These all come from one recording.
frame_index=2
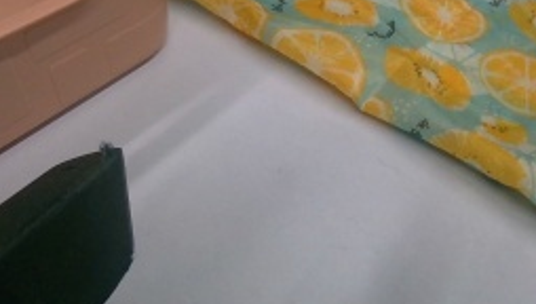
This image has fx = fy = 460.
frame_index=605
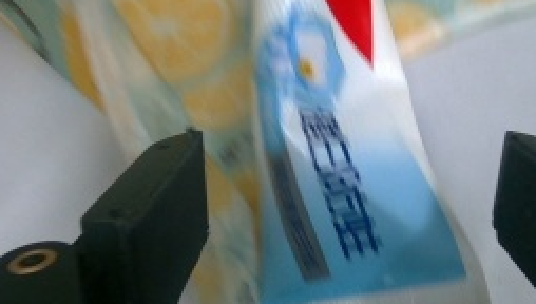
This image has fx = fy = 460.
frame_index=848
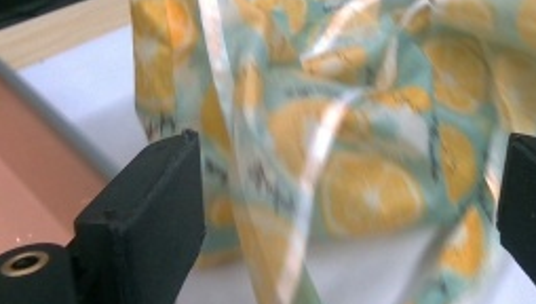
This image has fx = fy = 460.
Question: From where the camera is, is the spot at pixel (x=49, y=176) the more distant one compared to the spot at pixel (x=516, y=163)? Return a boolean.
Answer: true

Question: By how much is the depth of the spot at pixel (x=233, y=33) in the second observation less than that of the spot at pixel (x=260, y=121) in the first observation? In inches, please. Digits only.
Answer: 1.6

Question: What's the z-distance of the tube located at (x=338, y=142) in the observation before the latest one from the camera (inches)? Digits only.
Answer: 4.8

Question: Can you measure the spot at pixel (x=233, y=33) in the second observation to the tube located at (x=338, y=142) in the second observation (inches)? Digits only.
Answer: 2.5

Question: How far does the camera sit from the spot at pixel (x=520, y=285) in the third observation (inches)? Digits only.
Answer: 9.1

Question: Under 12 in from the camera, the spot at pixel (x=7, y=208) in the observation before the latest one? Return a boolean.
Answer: true

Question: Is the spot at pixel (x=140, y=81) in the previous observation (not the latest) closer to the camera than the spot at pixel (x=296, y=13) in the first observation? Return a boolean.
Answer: true

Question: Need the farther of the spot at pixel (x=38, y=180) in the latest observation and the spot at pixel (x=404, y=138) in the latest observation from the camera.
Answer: spot at pixel (x=38, y=180) in the latest observation

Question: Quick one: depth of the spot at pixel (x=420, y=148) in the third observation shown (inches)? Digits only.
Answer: 9.0

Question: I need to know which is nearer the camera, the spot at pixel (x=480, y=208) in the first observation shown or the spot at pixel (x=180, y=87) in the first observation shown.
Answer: spot at pixel (x=480, y=208) in the first observation shown

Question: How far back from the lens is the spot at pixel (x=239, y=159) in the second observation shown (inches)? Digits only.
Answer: 5.7

